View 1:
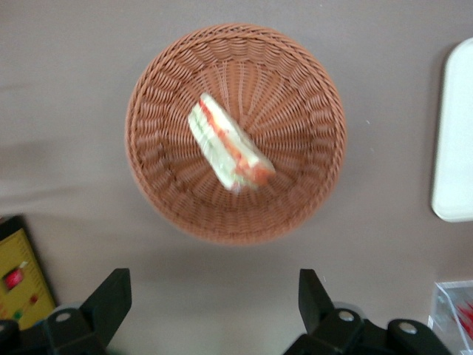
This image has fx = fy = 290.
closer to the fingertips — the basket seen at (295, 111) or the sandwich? sandwich
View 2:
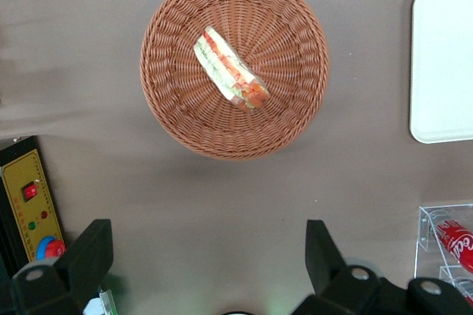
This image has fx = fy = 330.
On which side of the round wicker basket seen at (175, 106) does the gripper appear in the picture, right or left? right
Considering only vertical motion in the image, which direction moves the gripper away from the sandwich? down
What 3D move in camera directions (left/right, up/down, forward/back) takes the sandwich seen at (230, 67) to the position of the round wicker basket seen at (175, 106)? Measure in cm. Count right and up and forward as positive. -9.4, -5.0, 10.2
